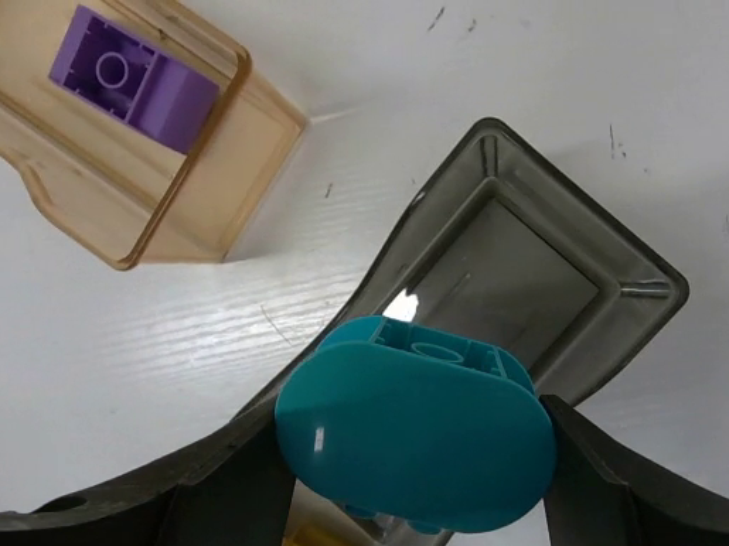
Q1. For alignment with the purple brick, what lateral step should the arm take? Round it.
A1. Left 12 centimetres.

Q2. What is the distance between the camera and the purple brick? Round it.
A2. 21 centimetres.

